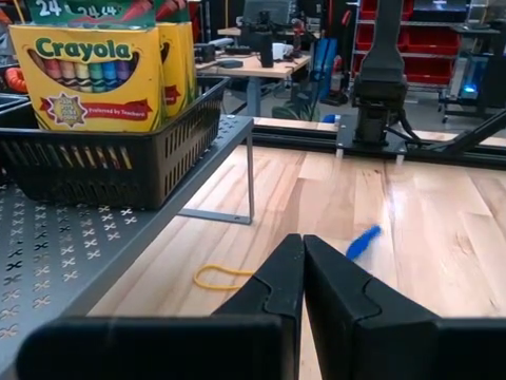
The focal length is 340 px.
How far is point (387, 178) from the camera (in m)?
0.55
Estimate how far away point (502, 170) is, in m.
0.58
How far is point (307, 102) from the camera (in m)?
2.22
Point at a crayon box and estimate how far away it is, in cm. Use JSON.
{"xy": [91, 68], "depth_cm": 18.9}
